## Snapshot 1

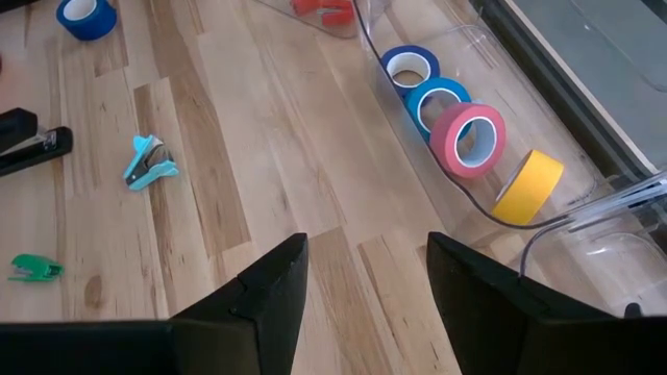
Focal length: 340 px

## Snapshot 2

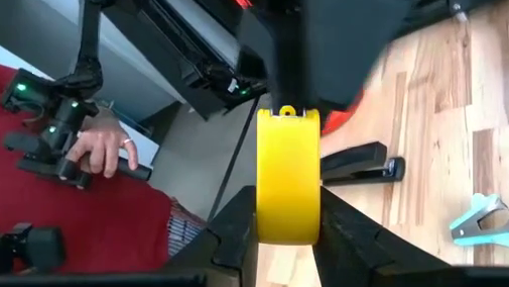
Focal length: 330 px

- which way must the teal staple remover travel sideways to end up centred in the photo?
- left
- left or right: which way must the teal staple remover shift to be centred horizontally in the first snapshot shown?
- right
